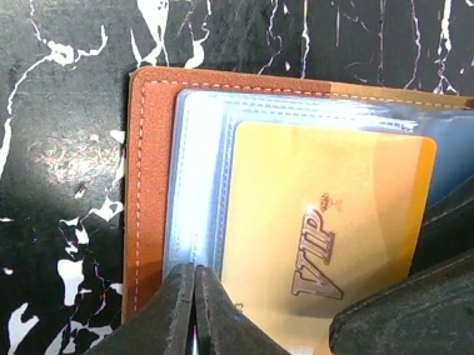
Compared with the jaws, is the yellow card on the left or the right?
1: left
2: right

2

